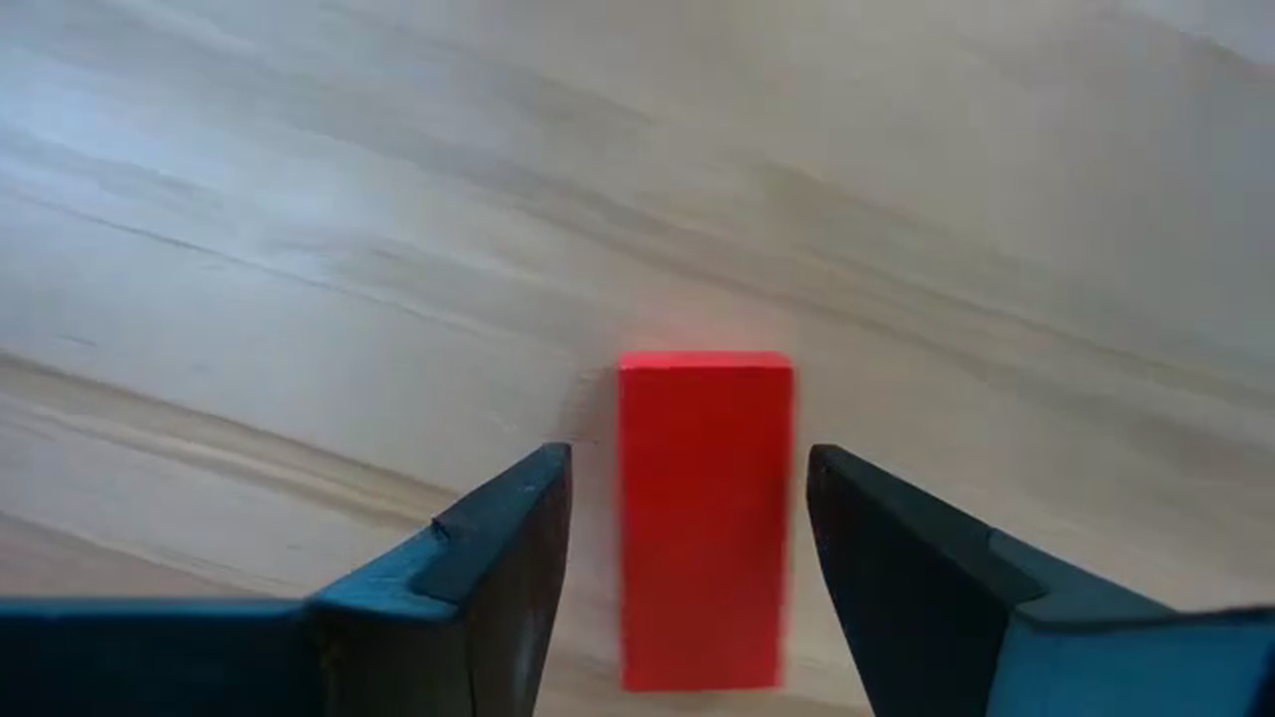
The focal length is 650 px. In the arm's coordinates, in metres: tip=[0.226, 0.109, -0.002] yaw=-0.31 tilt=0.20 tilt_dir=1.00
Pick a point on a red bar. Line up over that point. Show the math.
Red bar: pixel (700, 512)
Where the gripper would land: (697, 467)
Offset right in the image ≈ 0.001 m
Offset up in the image ≈ -0.009 m
Image right, in the arm's axes = (cos(yaw), sin(yaw)) = (cos(-0.31), sin(-0.31)) = (0.952, -0.305)
Image up, in the arm's axes = (-sin(yaw), cos(yaw)) = (0.305, 0.952)
Move = offset right × image right + offset up × image up = 0.001 × (0.952, -0.305) + (-0.009) × (0.305, 0.952) = (-0.002, -0.009) m
Target = tip + move = (0.226, 0.109) + (-0.002, -0.009) = (0.224, 0.100) m
Distance to move = √((-0.002)² + (-0.009)²) = 0.009 m
Lined up before the move (within 0.02 m)? 0.009 < 0.02, so yes
